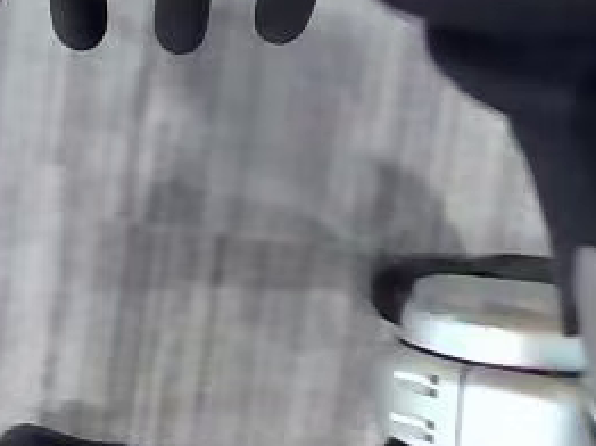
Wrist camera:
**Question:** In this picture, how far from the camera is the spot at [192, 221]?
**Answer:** 61.3 cm

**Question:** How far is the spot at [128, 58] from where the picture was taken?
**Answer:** 59.1 cm

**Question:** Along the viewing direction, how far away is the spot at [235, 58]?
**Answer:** 60.3 cm

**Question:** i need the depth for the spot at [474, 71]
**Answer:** 7.7 cm

